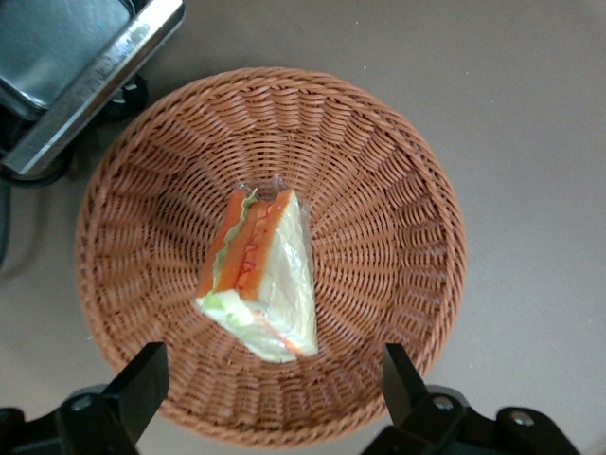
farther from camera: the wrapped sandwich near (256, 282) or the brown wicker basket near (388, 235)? The brown wicker basket.
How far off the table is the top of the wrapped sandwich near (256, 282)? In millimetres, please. 135 mm.
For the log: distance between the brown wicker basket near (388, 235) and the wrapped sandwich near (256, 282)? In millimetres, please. 153 mm.
